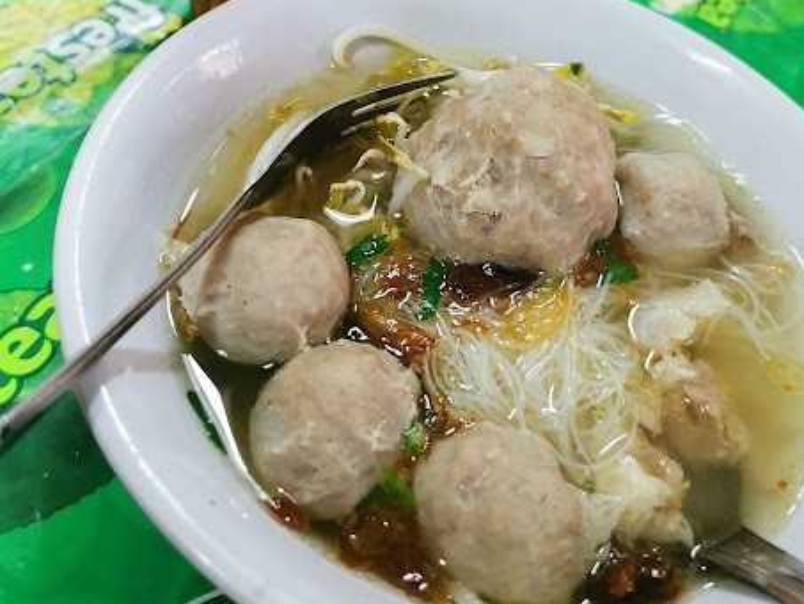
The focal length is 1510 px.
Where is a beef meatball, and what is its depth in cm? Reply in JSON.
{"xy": [515, 173], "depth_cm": 39.5}
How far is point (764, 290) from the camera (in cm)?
42.5
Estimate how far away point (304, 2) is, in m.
0.430
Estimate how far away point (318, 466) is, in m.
0.350
